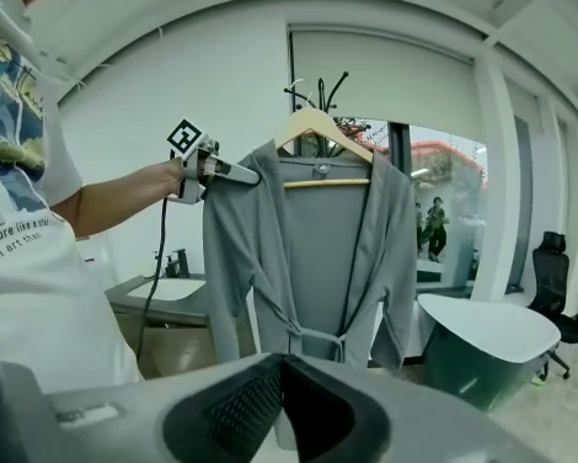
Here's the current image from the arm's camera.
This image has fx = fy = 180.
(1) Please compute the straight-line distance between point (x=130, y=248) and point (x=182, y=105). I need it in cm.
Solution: 102.7 cm
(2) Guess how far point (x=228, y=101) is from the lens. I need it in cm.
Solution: 96.0 cm
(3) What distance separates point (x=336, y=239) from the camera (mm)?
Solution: 385 mm
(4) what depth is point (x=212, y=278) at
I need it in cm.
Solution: 36.8 cm
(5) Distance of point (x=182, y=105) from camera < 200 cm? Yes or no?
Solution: yes
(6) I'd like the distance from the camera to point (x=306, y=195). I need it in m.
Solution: 0.380 m
